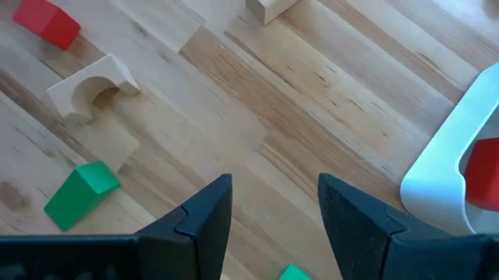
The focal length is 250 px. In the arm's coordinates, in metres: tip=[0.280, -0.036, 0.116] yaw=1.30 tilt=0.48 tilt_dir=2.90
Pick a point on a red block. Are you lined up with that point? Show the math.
Red block: pixel (486, 173)
Spot straight below the gripper: (268, 176)
Gap right in the image ~ 0.194 m
Gap up in the image ~ 0.005 m
Image right, in the arm's axes = (cos(yaw), sin(yaw)) = (cos(1.30), sin(1.30)) = (0.267, 0.964)
Image up, in the arm's axes = (-sin(yaw), cos(yaw)) = (-0.964, 0.267)
Move = gap right * image right + gap up * image up = 0.194 * (0.267, 0.964) + 0.005 * (-0.964, 0.267) = (0.047, 0.188) m
New position = tip + move = (0.280, -0.036) + (0.047, 0.188) = (0.327, 0.152) m
Length of the move = sqrt(0.047**2 + 0.188**2) = 0.194 m
Lined up (within 0.02 m)? 0.194 >= 0.02, so no
